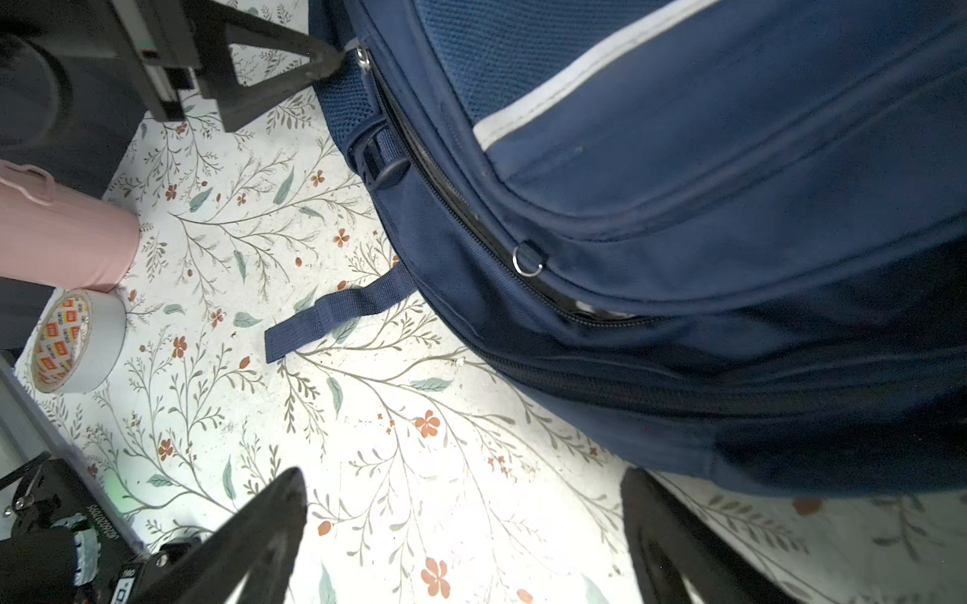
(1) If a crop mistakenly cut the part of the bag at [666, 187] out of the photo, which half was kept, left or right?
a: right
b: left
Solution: b
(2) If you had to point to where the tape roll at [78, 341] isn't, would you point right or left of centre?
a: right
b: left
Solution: a
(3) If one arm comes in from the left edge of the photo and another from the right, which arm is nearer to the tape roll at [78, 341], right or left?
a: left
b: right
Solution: a
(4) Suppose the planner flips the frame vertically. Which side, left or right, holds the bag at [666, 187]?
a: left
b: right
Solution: b
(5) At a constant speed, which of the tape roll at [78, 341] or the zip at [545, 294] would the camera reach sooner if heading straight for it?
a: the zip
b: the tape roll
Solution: a
